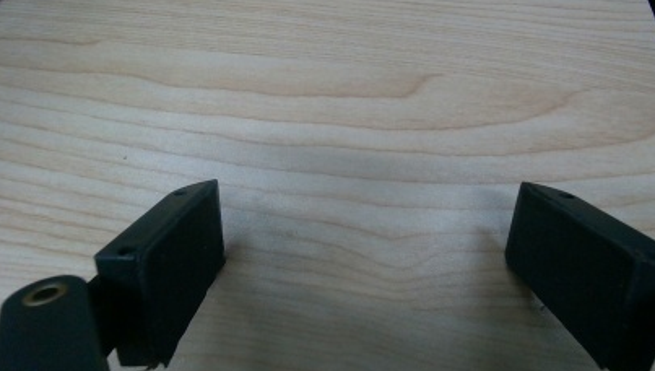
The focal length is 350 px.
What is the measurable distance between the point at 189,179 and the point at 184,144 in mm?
14

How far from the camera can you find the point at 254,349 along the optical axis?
0.294ft

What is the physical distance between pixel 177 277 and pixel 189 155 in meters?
0.058

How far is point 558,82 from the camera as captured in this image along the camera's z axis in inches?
5.10

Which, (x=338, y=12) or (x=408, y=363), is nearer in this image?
(x=408, y=363)

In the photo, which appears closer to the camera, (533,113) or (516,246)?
(516,246)

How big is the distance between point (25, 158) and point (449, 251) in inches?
5.47

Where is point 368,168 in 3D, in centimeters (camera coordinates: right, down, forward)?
(1.3, -0.5, 11.4)

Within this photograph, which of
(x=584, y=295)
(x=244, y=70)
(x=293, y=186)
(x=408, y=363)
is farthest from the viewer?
(x=244, y=70)

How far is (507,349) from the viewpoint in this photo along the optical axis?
8.9cm

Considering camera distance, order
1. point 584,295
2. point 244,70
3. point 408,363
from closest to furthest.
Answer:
point 584,295 < point 408,363 < point 244,70

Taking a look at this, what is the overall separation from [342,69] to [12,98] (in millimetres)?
122

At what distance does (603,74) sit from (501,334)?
10.8cm

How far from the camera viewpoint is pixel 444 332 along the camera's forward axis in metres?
0.091

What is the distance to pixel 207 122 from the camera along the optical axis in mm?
123

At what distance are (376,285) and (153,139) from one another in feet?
0.287

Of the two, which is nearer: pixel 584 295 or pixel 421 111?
pixel 584 295

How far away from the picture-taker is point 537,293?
80 mm

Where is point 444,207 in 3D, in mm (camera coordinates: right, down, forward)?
(36, 7, 107)

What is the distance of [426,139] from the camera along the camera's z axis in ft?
0.389

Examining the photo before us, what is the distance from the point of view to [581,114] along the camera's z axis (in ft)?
0.402

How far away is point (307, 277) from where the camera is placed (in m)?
0.098

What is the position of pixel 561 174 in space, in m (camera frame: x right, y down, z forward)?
(0.075, -0.003, 0.112)
